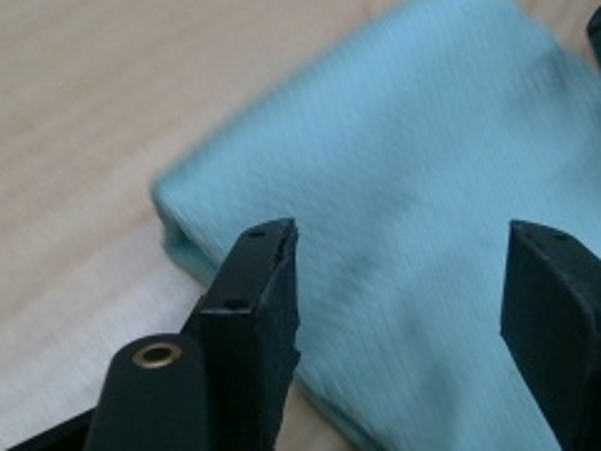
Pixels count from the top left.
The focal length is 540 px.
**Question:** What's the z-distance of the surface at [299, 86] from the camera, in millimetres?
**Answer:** About 146 mm.

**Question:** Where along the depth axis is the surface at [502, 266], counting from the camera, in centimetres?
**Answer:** About 11.9 cm.

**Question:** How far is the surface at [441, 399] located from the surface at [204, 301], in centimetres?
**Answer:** About 6.4 cm.

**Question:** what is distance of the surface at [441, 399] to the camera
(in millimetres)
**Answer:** About 113 mm.

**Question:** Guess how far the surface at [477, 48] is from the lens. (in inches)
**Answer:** About 6.2 in.

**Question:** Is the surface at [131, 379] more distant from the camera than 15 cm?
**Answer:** No.

